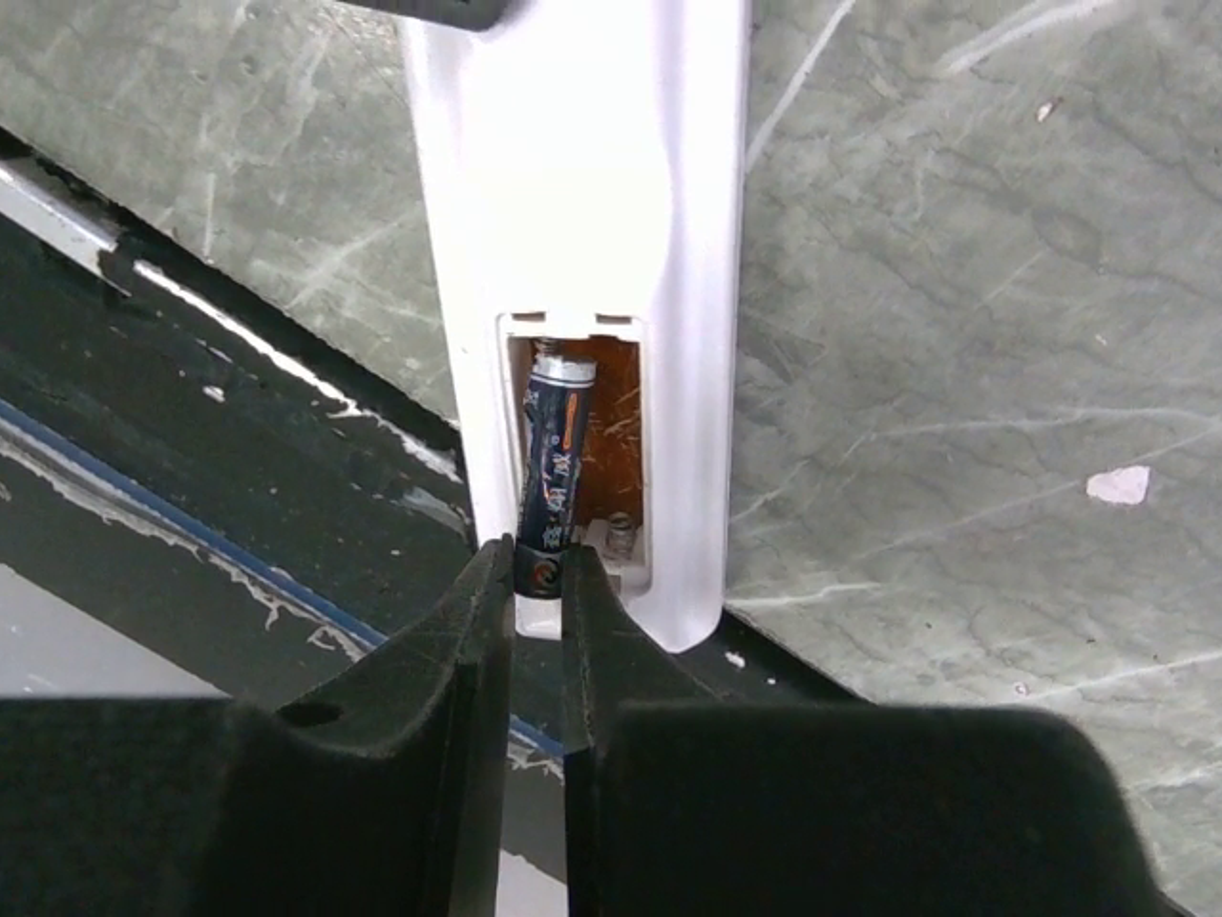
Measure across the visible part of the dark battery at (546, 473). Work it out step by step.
Actual size ≈ 4.1 cm
Edges: (527, 596), (564, 359)
Apparent size = √((564 - 527)² + (596 - 359)²) = 240 px
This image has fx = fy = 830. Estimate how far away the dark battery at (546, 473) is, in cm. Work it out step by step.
Distance from the camera = focal length · actual size / apparent size = 830 · 4.1 / 240 = 14.2 cm
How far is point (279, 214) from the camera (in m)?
0.15
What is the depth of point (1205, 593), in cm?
15.5
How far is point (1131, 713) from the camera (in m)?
0.17
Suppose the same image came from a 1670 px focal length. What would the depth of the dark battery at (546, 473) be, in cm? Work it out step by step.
Distance from the camera = focal length · actual size / apparent size = 1670 · 4.1 / 240 = 28.5 cm
